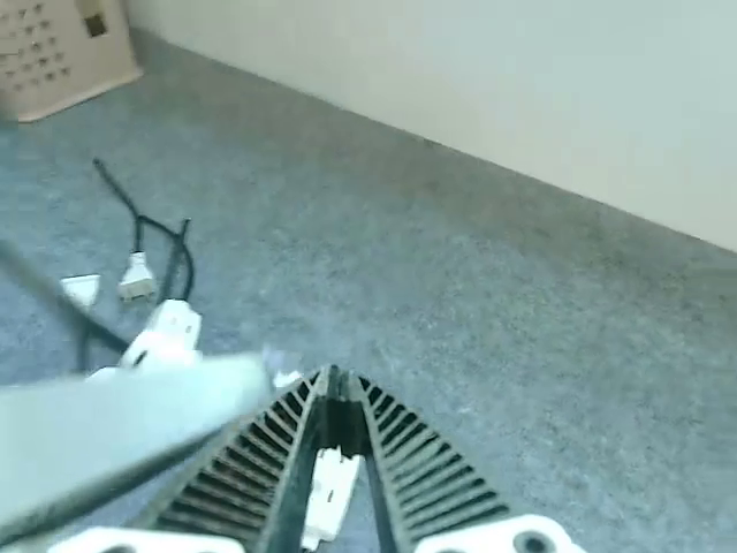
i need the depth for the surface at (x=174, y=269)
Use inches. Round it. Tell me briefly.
It's roughly 16 inches from the lens.
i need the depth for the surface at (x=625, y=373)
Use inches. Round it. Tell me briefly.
It's roughly 14 inches from the lens.
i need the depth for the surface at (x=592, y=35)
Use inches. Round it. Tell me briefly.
It's roughly 16 inches from the lens.
